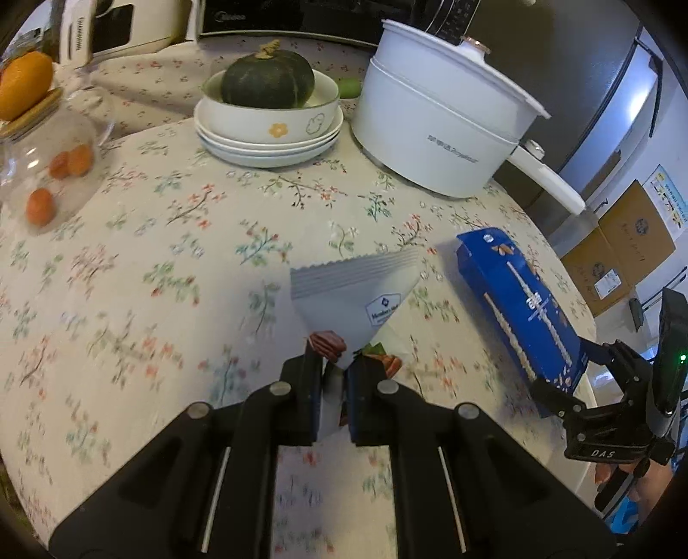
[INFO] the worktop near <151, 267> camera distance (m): 0.173
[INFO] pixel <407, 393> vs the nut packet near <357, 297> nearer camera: pixel <407, 393>
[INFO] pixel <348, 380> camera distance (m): 0.084
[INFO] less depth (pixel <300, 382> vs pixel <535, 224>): pixel <300, 382>
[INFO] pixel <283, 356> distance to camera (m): 0.168
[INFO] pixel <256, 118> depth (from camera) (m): 0.198
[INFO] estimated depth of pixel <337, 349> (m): 0.090
